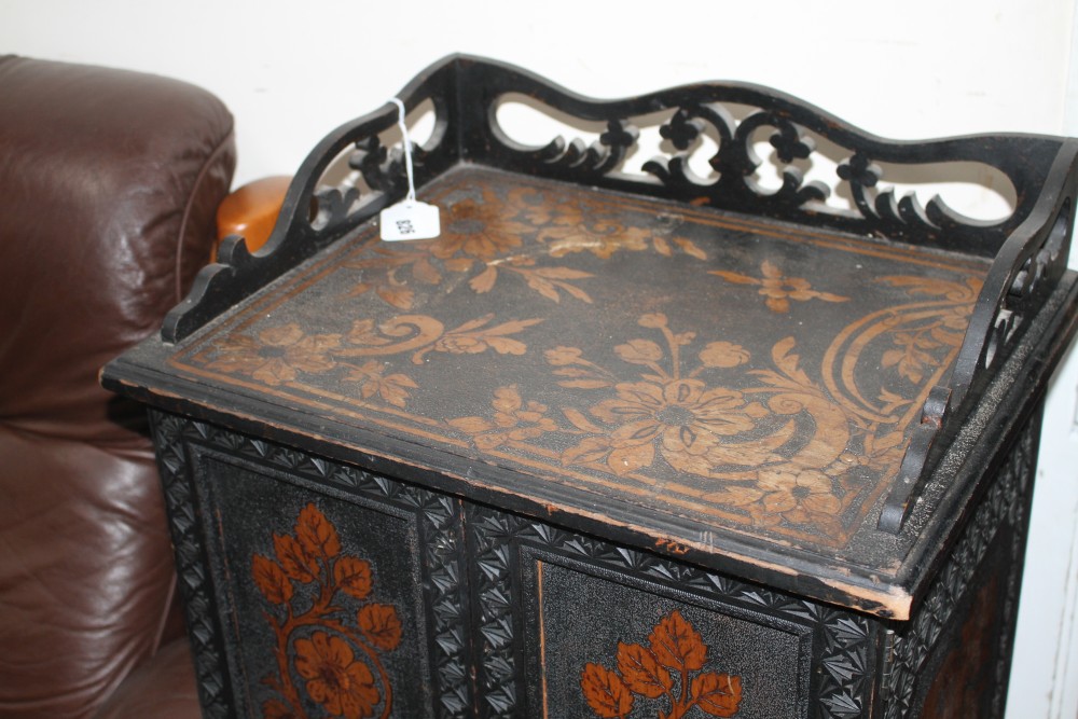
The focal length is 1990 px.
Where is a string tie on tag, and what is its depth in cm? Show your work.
Position in the image: (409, 208)
Edge pixels: (398, 97), (411, 238)
Apparent size = sqrt((411 - 398)^2 + (238 - 97)^2) = 142 px
True size ≈ 9.0 cm
Depth = focal length * true size / apparent size = 1990 * 9.0 / 142 = 126.1 cm
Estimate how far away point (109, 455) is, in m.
1.354
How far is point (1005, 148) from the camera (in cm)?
115.8
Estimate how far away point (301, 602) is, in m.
1.165
